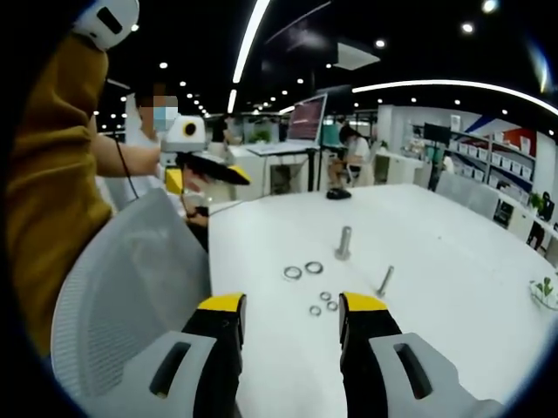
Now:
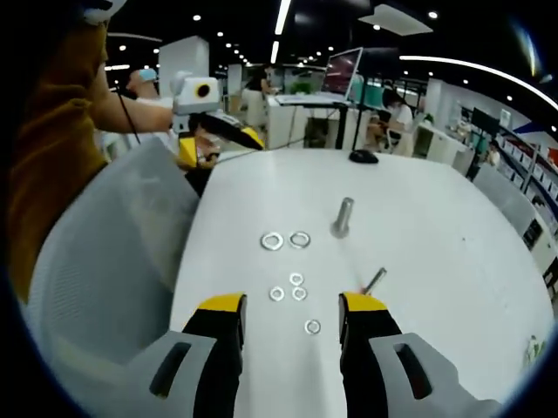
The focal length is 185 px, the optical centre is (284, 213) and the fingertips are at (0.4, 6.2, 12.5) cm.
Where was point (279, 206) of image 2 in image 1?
[285, 244]
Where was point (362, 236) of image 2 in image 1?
[361, 255]
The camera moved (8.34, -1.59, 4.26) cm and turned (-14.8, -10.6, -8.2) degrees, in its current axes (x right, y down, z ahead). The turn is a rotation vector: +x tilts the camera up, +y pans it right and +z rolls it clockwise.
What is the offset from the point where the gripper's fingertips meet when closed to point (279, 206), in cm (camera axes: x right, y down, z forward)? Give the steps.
In image 1: (285, 244)
Lens distortion: small
Corrected for the turn = (285, 244) rotated by (14.8, 10.6, 8.2) degrees = (318, 198)
Disparity in x = 318 - 279 = 39 px
Pixels from centre = 318 - 284 = 34 px
Depth = (focal length * move right - pixels from centre * move ahead) / disparity = (185 * 8.34 - 34 * 4.26) / 39 = (1542.9 - 144.84) / 39 = 1398.06 / 39 = 35.8 cm
Right of the camera: about -1.1 cm
Down from the camera: about -1.2 cm
From the fingertips = (right, down, depth) - fingertips = (-1.1, -1.2, 35.8) - (0.4, 6.2, 12.5) = (-1.5, -7.4, 23.3) cm
Is that point where the fingertips would close? no
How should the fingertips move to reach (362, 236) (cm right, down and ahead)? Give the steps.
In image 1: (361, 255)
Lens distortion: small
Corrected for the turn = (361, 255) rotated by (14.8, 10.6, 8.2) degrees = (397, 222)
Disparity in x = 397 - 362 = 35 px
Pixels from centre = 397 - 284 = 113 px
Depth = (focal length * move right - pixels from centre * move ahead) / disparity = (185 * 8.34 - 113 * 4.26) / 35 = (1542.9 - 481.38) / 35 = 1061.52 / 35 = 30.3 cm
Right of the camera: about 13.5 cm
Down from the camera: about 4.1 cm
From the fingertips = (right, down, depth) - fingertips = (13.5, 4.1, 30.3) - (0.4, 6.2, 12.5) = (13.1, -2.1, 17.8) cm
Is that point where the fingertips would close? no
